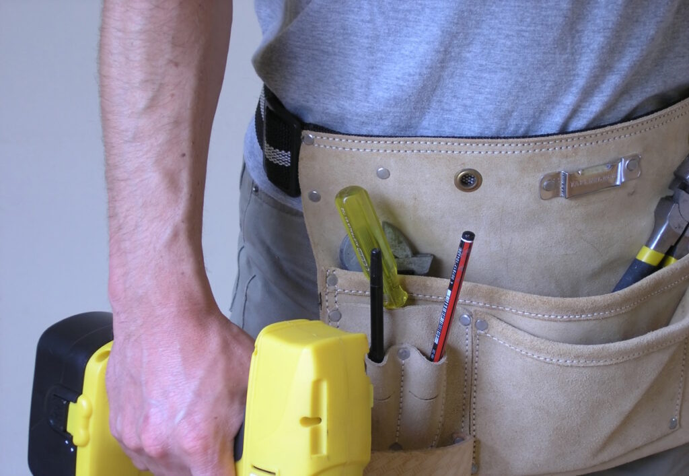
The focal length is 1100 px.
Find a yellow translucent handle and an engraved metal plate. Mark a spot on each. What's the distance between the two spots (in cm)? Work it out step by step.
Yellow translucent handle: pixel (369, 240), depth ≈ 77.0 cm
Engraved metal plate: pixel (591, 178), depth ≈ 77.8 cm
Offset in the image plane ≈ 16.2 cm
Depth offset = 77.8 − 77.0 = 0.8 cm
Distance = √(offset in the image plane² + depth offset²) = √(16.2² + 0.8²) = 16.2 cm
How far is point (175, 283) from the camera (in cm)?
73.0
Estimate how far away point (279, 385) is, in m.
0.684
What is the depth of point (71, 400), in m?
0.857
